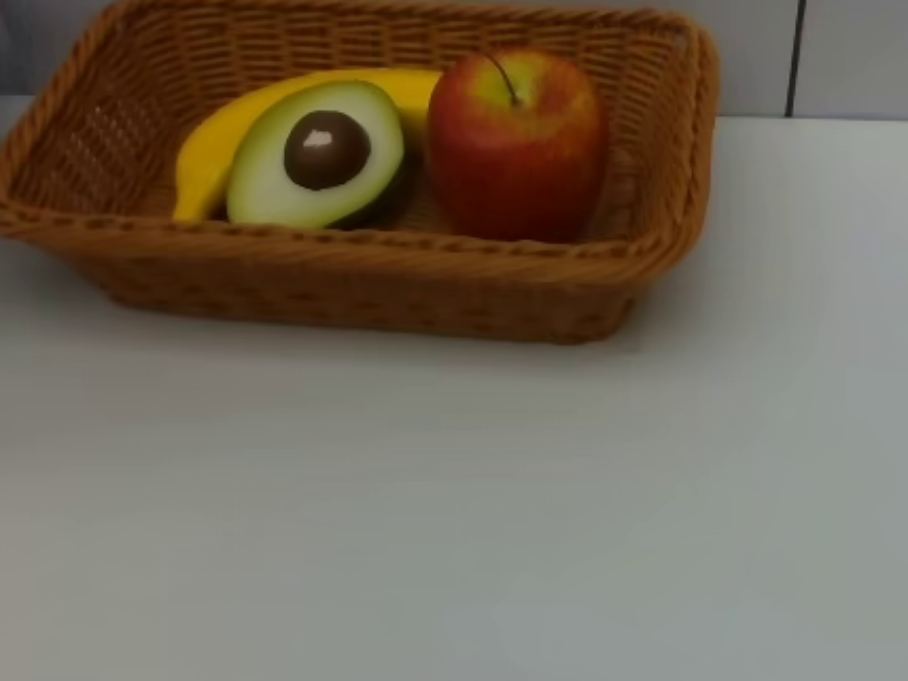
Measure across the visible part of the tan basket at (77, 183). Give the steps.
Real span ≈ 29.7 cm
Edges: (3, 145), (706, 182)
Span in the image = √((706 - 3)² + (182 - 145)²) = 704 px
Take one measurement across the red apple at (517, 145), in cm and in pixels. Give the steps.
Real span ≈ 7.8 cm
Edges: (427, 145), (607, 145)
Span in the image = 607 - 427 = 180 px
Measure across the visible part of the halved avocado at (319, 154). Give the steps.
Real span ≈ 7.5 cm
Edges: (236, 154), (404, 154)
Span in the image = 404 - 236 = 168 px
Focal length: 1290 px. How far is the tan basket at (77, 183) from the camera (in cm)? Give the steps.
Depth = focal length × real span / span in the image = 1290 × 29.7 / 704 = 54.4 cm
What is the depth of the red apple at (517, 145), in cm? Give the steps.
Depth = focal length × real span / span in the image = 1290 × 7.8 / 180 = 55.9 cm
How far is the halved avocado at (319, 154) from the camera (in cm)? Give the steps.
Depth = focal length × real span / span in the image = 1290 × 7.5 / 168 = 57.6 cm
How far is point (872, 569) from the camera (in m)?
0.494
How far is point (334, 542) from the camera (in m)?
0.495
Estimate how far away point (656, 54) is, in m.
0.648
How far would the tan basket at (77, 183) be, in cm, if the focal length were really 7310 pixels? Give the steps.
Depth = focal length × real span / span in the image = 7310 × 29.7 / 704 = 308.4 cm
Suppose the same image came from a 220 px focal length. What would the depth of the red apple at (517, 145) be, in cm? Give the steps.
Depth = focal length × real span / span in the image = 220 × 7.8 / 180 = 9.5 cm
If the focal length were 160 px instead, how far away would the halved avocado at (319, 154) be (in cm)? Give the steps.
Depth = focal length × real span / span in the image = 160 × 7.5 / 168 = 7.1 cm
